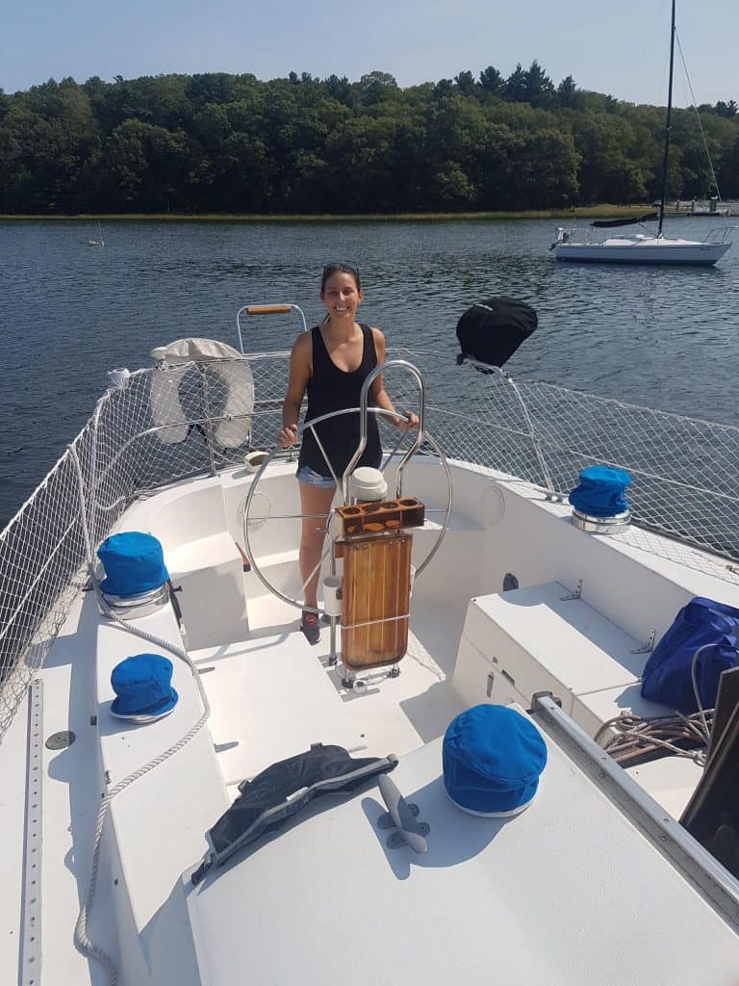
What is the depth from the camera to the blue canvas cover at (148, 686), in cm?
161.1
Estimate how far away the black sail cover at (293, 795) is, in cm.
113.0
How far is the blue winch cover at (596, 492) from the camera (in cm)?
255.1
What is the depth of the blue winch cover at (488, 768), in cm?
108.6
